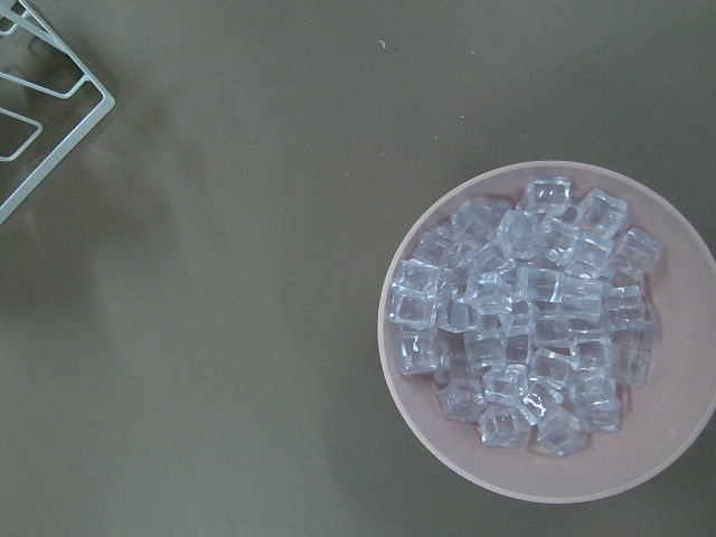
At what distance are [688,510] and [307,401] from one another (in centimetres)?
29.8

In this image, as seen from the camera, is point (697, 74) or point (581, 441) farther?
point (697, 74)

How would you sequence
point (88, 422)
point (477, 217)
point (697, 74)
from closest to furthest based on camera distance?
point (477, 217), point (697, 74), point (88, 422)

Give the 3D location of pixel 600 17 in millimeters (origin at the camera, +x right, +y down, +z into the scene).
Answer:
(181, -190, 387)

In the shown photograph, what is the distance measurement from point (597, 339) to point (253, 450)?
27.5 centimetres

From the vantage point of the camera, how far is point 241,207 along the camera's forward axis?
0.421 meters

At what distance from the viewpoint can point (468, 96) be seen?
0.399 metres

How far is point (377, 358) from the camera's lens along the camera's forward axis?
1.346 feet

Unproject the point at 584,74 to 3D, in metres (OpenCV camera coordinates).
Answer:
(0.169, -0.148, 0.389)

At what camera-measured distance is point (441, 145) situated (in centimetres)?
40.2

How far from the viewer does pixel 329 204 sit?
413 millimetres

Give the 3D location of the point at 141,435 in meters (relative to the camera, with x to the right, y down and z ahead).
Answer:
(-0.181, 0.137, 0.433)

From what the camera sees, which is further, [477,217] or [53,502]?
[53,502]

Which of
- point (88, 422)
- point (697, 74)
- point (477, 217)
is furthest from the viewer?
point (88, 422)

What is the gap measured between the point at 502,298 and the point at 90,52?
1.275 feet

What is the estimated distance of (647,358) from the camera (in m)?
0.347

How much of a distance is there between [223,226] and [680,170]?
1.153 ft

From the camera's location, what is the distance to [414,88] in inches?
15.88

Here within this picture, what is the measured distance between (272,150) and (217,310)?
0.137 metres

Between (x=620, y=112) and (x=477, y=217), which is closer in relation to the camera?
(x=477, y=217)

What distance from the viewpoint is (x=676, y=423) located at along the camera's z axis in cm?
30.6

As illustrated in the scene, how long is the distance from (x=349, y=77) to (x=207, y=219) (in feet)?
0.527

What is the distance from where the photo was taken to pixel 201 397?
42.7 centimetres
